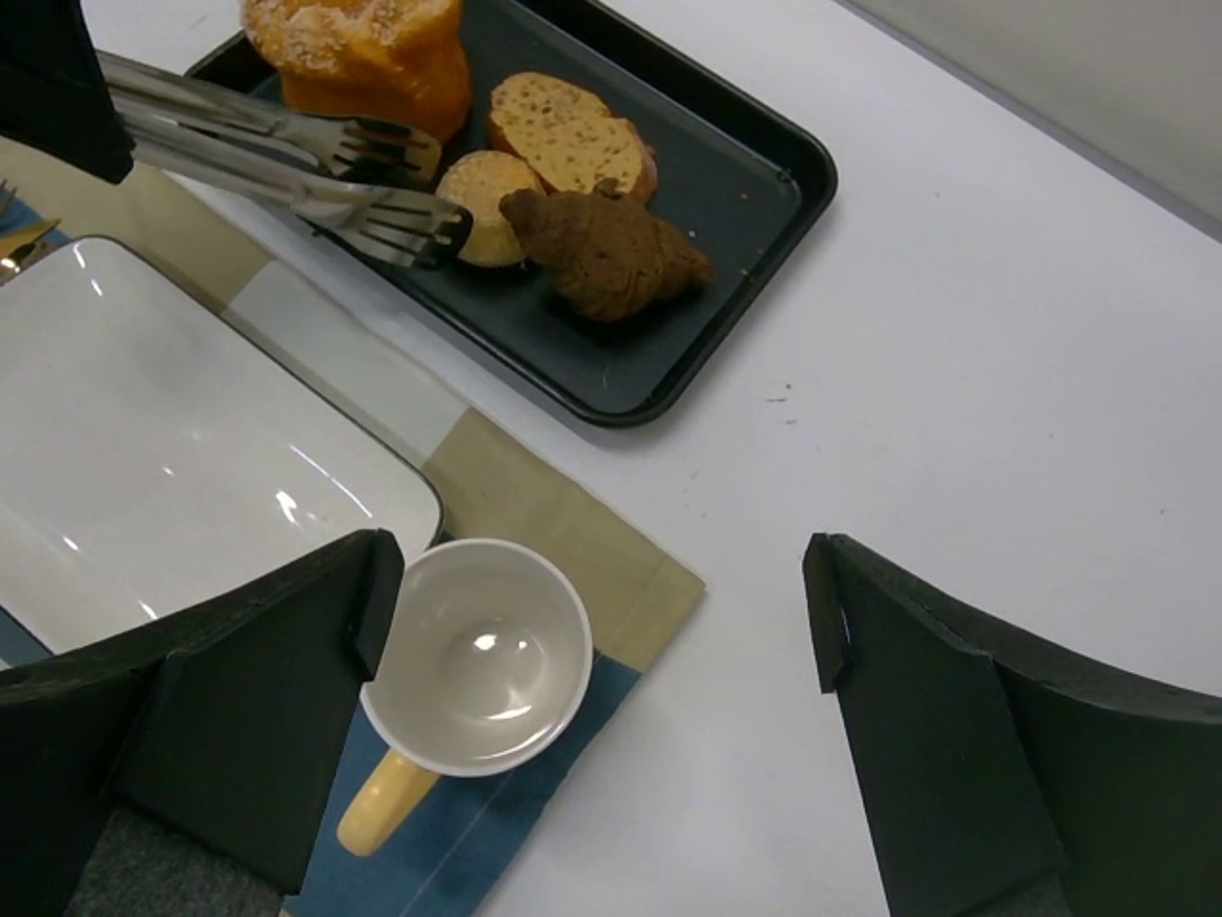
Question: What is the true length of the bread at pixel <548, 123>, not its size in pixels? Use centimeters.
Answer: About 11.1 cm.

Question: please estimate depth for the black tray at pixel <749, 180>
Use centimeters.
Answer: About 46.8 cm.

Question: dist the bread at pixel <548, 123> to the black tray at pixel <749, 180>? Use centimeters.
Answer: About 12.8 cm.

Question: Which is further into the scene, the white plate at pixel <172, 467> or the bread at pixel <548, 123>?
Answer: The bread.

